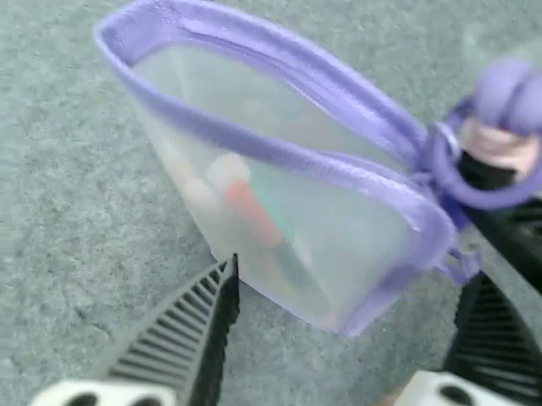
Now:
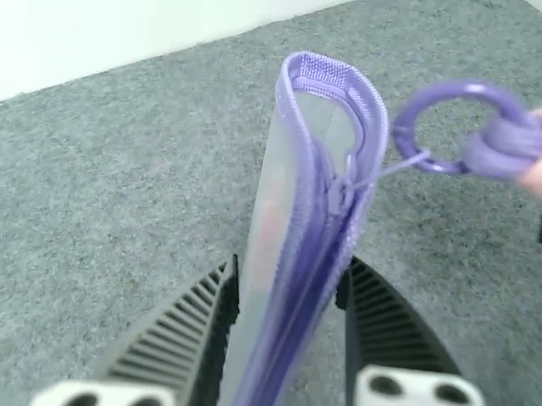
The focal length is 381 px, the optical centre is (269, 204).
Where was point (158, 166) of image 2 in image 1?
[87, 80]
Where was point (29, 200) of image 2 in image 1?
out of view
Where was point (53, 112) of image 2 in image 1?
out of view
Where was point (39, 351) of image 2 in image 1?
out of view
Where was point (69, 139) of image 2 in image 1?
out of view
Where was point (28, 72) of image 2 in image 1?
out of view
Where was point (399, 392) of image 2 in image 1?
on the gripper
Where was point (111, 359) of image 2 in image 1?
on the gripper
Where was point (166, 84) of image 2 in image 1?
out of view
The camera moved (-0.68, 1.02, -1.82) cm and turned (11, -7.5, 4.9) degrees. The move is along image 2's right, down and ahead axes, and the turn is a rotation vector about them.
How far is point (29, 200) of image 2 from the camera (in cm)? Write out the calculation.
Match in image 1: out of view, so can't triangulate
Depth ≈ 36.0 cm
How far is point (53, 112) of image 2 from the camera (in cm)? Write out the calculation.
Match in image 1: out of view, so can't triangulate
Depth ≈ 41.8 cm
